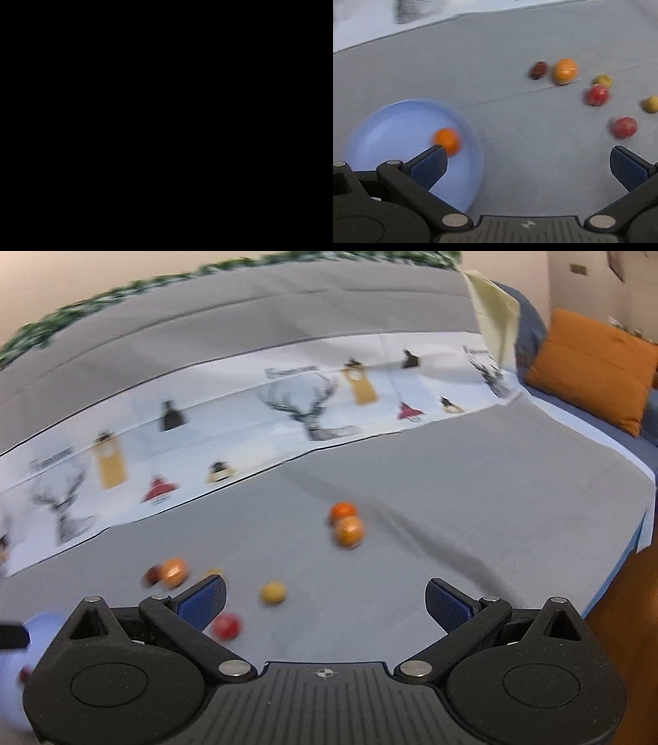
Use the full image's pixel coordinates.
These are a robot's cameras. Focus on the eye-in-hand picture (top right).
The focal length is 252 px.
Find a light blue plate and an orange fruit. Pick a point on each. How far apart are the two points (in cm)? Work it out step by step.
Light blue plate: pixel (396, 122), depth ≈ 32.8 cm
Orange fruit: pixel (447, 139), depth ≈ 29.8 cm
Gap across the image ≈ 9.3 cm
Depth gap = 32.8 - 29.8 = 3.0 cm
Straight-line distance = √(gap across the image² + depth gap²) = √(9.3² + 3.0²) = 9.8 cm
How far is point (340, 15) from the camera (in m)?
0.450
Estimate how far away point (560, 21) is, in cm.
48.4
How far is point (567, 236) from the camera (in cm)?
5.4
